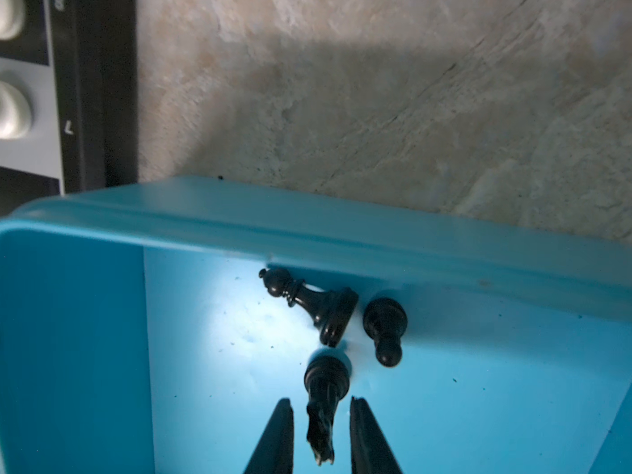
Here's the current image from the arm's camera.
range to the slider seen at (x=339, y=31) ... No slider in view
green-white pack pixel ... Not in this picture
